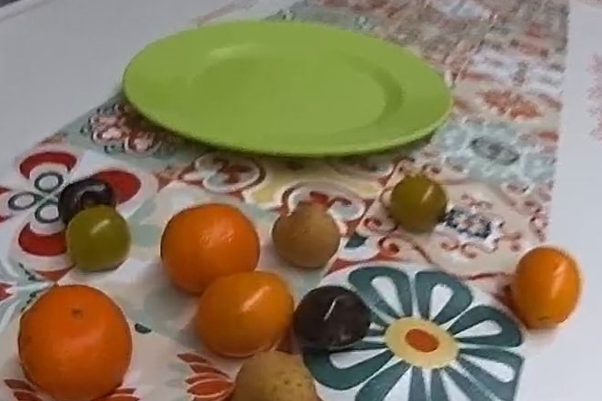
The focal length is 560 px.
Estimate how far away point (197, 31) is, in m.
0.414
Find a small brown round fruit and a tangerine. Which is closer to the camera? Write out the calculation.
Small brown round fruit: pixel (303, 235), depth ≈ 23.3 cm
Tangerine: pixel (208, 243), depth ≈ 20.9 cm
Depths: 20.9 < 23.3
Closer to the camera: tangerine
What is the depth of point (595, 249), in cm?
28.0
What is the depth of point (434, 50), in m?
0.484
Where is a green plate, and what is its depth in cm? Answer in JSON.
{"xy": [279, 88], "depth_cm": 37.5}
